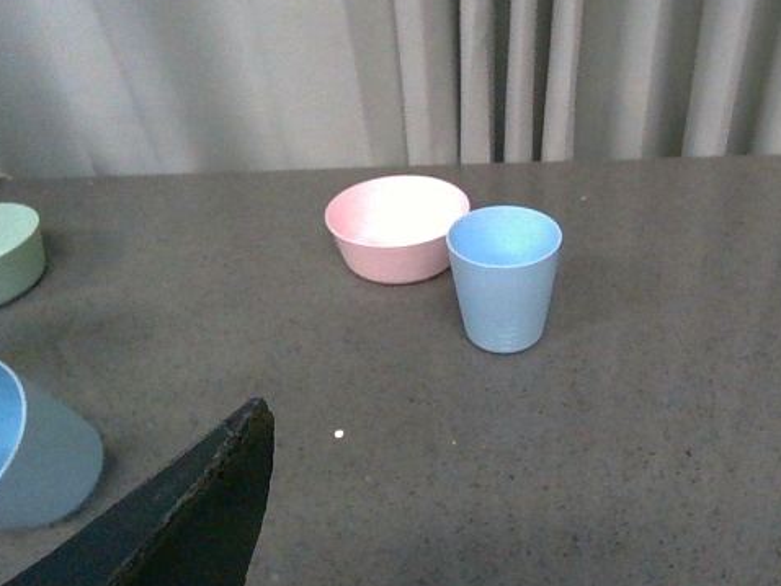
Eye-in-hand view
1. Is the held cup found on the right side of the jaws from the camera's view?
No.
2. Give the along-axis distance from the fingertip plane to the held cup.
Around 14.2 cm.
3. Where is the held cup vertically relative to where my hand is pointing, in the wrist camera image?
Down: 15.0 cm.
